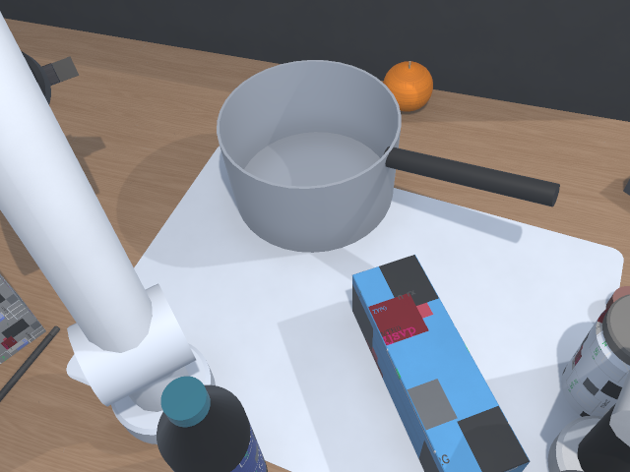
[request] Checking: how far is the jar near x=616, y=350 from the pen near x=19, y=374? Roughly is fine.
[reply] 22 inches
[request] Straight-line distance, the spot at pixel x=469, y=78 to the pot near x=329, y=145? Roughly is fine.
[reply] 9 inches
[request] hey which is further back, the jar near x=616, y=350 or the pen near x=19, y=374
[reply] the pen
[request] Work out which of the pot near x=329, y=145 and the spot at pixel x=103, y=264 is closer to the camera.
[reply] the spot at pixel x=103, y=264
